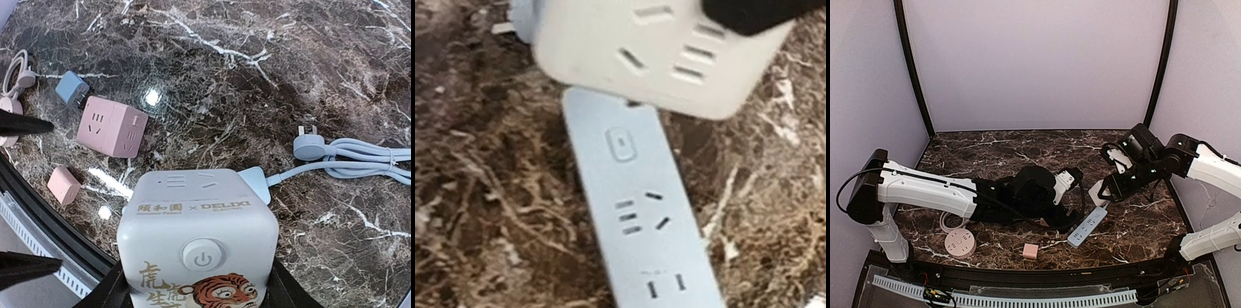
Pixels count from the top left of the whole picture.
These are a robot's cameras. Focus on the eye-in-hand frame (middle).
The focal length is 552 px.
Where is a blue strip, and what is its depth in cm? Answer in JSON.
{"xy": [658, 286], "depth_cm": 22.5}
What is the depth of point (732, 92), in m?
0.131
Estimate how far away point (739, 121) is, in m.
0.302
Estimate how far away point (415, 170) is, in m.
0.279
